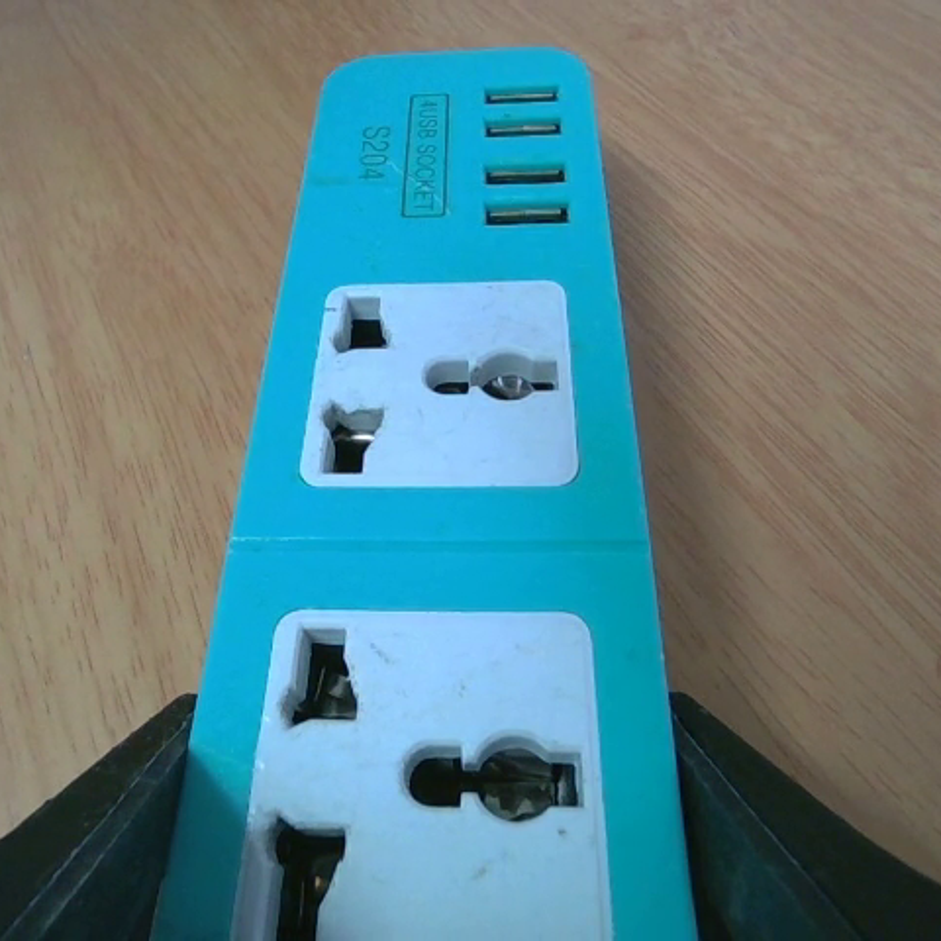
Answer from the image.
jaw tip to the teal power strip seen at [432, 743] distance:
2 cm.
